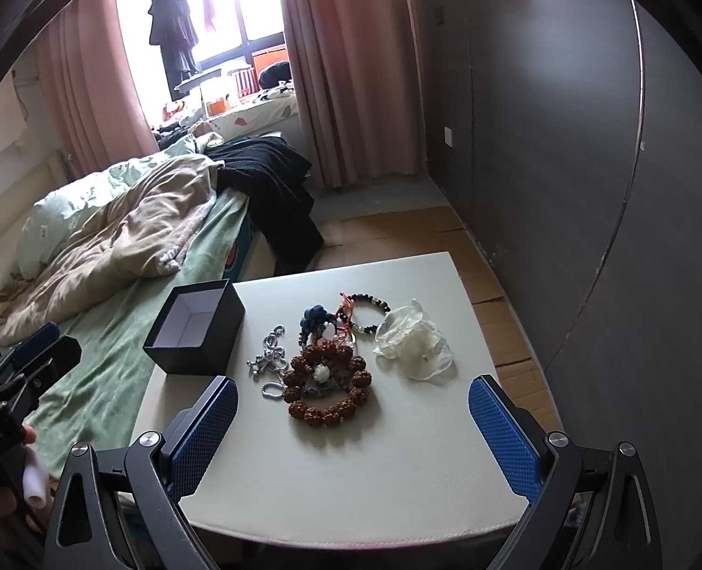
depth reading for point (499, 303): 87.9 cm
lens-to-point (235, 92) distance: 187.6 cm
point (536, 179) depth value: 60.2 cm
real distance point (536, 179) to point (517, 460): 76.9 cm
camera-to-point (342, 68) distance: 121.5 cm
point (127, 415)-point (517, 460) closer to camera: Point (517, 460)
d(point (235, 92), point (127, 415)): 249.5 cm
